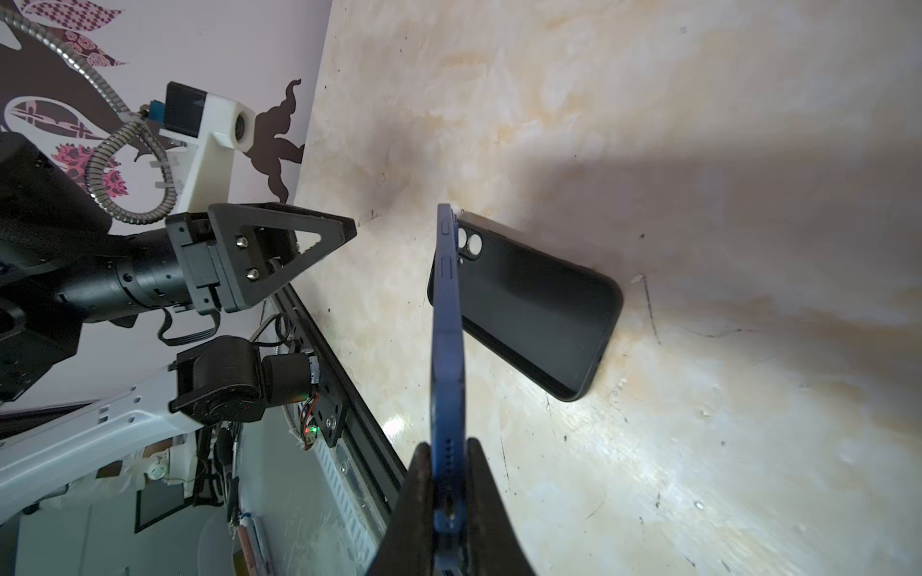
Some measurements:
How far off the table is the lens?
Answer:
Around 191 millimeters.
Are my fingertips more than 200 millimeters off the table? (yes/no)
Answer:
No.
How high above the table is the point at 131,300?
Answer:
Around 195 millimeters.
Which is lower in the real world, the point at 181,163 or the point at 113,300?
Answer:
The point at 181,163.
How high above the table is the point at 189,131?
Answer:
Around 174 millimeters.
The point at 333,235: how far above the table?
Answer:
Around 91 millimeters.
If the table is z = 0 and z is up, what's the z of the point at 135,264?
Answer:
Around 195 millimeters.
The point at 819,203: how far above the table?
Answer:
Around 0 millimeters.
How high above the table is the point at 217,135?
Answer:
Around 159 millimeters.
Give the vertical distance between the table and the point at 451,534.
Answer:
Around 135 millimeters.
